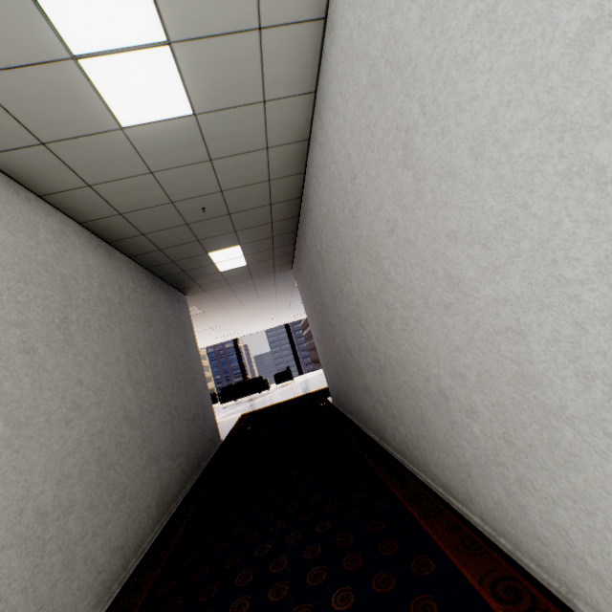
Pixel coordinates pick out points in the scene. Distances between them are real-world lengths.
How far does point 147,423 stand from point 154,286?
2.15 metres

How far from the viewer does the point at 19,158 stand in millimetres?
2072

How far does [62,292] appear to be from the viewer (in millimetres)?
2432

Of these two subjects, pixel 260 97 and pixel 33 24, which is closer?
pixel 33 24

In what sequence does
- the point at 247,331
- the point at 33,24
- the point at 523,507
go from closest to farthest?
the point at 523,507 → the point at 33,24 → the point at 247,331

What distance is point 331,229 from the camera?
2914mm

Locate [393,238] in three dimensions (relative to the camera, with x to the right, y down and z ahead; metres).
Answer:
(0.50, -0.38, 1.74)

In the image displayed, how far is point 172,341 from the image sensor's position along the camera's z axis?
4.70 meters

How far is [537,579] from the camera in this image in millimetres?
1292

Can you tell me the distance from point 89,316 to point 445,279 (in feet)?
9.43

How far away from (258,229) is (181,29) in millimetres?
2671

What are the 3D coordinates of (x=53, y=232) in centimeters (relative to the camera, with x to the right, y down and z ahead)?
(-209, -60, 252)

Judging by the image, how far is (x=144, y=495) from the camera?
9.09ft

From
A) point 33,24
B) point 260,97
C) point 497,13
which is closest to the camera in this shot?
point 497,13

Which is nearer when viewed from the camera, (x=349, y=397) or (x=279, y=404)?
(x=349, y=397)

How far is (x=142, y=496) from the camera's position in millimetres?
2723

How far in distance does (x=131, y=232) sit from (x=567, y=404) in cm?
384

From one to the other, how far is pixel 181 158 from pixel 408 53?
77.1 inches

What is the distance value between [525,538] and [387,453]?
1.79m

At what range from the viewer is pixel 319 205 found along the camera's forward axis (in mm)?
3066

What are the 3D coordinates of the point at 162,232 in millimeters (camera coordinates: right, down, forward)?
(-1686, -857, 3584)

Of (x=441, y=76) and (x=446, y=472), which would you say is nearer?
(x=441, y=76)

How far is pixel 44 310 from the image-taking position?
218 centimetres
